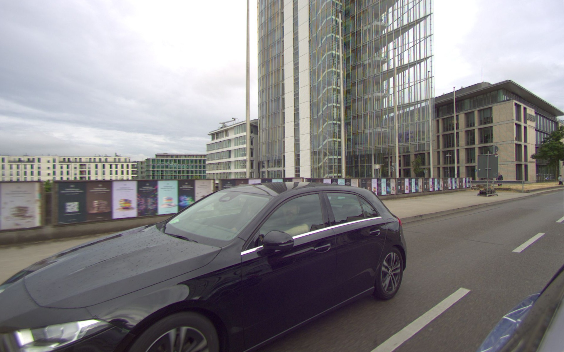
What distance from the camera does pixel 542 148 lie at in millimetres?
52430

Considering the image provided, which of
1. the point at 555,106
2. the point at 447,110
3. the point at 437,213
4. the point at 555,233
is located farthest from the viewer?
the point at 555,106

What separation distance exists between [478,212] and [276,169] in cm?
6760

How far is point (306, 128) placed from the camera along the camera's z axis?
6831cm

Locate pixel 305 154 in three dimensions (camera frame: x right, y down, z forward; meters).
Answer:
(6.50, -4.16, 68.45)

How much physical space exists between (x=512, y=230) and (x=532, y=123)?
6770cm

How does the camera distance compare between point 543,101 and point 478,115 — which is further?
point 543,101

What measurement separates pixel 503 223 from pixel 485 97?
2560 inches

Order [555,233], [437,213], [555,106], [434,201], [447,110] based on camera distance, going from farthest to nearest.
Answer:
[555,106] → [447,110] → [434,201] → [437,213] → [555,233]

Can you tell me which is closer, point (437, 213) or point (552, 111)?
point (437, 213)

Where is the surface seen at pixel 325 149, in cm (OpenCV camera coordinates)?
(1084, -502, 6634)

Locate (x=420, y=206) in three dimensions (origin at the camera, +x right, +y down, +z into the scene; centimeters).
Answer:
(576, 134, 1179)

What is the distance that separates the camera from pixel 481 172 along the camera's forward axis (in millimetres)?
20726

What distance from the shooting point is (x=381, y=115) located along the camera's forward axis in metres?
63.9

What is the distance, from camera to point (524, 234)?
23.7 feet

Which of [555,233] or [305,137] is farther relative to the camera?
[305,137]

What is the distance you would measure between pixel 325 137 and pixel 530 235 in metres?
62.3

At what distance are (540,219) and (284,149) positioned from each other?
2629 inches

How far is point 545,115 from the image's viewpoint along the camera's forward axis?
67271mm

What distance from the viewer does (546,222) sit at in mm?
9248

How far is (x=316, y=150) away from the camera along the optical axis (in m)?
68.9

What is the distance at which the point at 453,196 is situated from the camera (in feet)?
59.5

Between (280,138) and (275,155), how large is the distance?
4.94 metres
